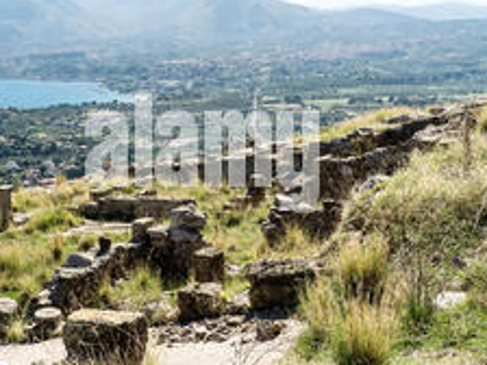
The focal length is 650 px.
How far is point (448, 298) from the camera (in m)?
7.031
